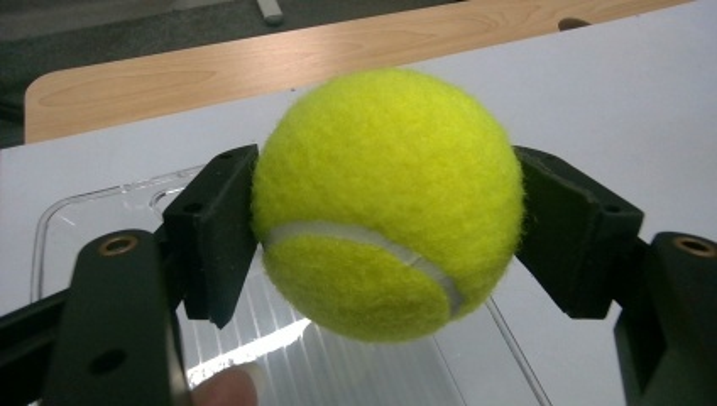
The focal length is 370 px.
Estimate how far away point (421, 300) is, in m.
0.07
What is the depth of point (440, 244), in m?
0.06
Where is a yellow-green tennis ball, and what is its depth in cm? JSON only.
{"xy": [386, 203], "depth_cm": 6.0}
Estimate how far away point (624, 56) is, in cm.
36.8
